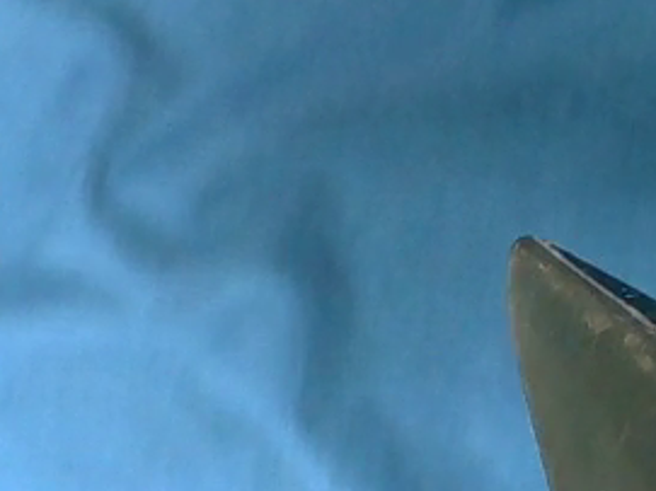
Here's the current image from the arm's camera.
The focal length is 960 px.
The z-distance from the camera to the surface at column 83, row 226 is 20.9 cm.
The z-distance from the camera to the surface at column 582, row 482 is 12.3 cm.
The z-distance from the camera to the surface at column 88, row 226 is 20.8 cm.
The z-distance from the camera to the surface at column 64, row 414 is 24.0 cm.
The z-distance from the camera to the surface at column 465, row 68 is 16.6 cm.
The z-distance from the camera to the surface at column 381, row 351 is 20.2 cm.
